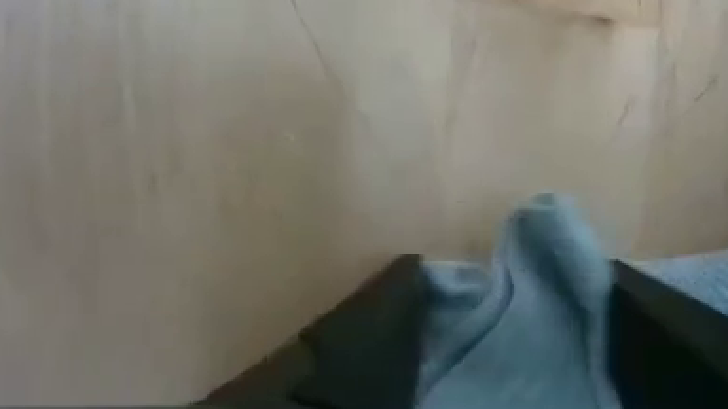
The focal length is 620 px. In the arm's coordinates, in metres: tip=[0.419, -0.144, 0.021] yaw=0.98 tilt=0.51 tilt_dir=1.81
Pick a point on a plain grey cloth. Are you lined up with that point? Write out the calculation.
Plain grey cloth: at (545, 239)
Going straight down, the gripper lands at: (511, 283)
Offset right in the image ≈ 0.007 m
Offset up in the image ≈ 0.008 m
Image right, in the arm's axes = (cos(yaw), sin(yaw)) = (cos(0.98), sin(0.98)) = (0.557, 0.830)
Image up, in the arm's axes = (-sin(yaw), cos(yaw)) = (-0.830, 0.557)
Move = offset right * image right + offset up * image up = 0.007 * (0.557, 0.830) + 0.008 * (-0.830, 0.557) = (-0.003, 0.010) m
Target = tip + move = (0.419, -0.144) + (-0.003, 0.010) = (0.416, -0.134) m
Length of the move = sqrt((-0.003)^2 + 0.010^2) = 0.010 m
Lined up (within 0.02 m)? 0.010 < 0.02, so yes
